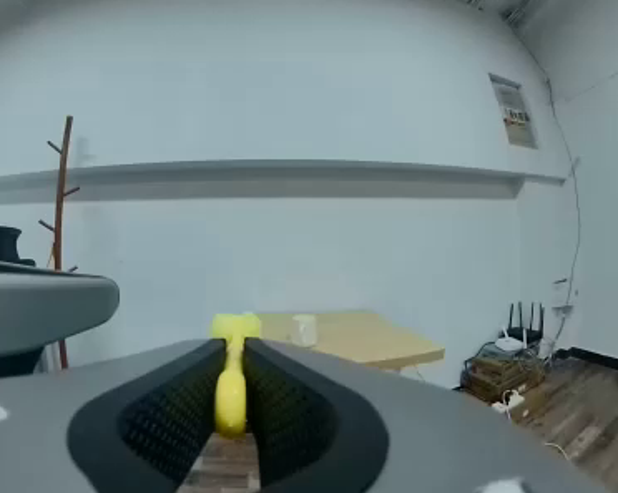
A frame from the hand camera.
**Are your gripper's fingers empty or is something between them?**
Something yellow is between them.

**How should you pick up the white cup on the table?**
I should grip it gently around its sides and keep it level in case there is something in it.

**Find the depth of the point at (216, 312). Roughly is fine. Tell me briefly.**
Approximately 47 inches.

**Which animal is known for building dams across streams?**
Beavers are known for building dams across streams.

**For this image, is the cup at pixel (306, 327) less than 60 inches away from the camera?**
yes

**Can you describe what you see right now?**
I see my gripper holding a yellow object in a white-walled room, with a light wooden table, a wooden coat stand on the left, and a router with black antennas near the floor on the right.

